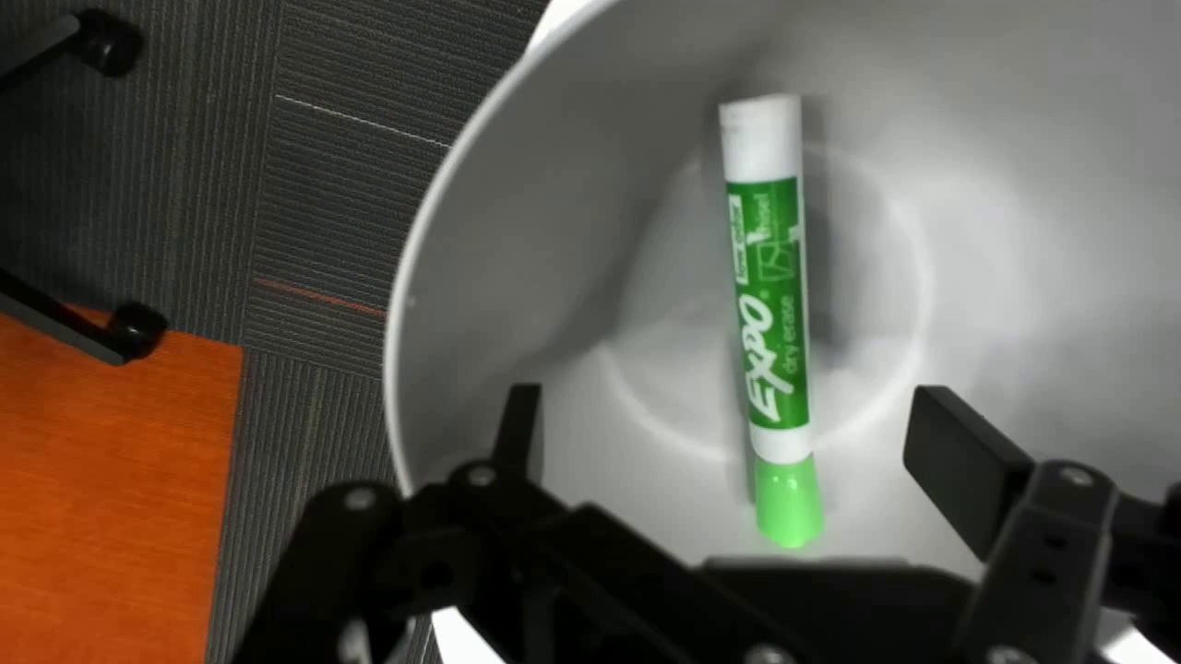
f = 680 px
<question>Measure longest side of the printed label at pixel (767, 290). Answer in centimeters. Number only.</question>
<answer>6</answer>
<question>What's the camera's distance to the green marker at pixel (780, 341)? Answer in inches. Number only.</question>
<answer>7</answer>
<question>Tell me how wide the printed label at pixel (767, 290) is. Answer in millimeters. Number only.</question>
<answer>15</answer>
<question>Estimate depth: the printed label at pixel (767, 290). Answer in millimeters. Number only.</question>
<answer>163</answer>
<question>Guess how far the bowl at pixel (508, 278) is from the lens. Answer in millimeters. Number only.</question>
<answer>155</answer>
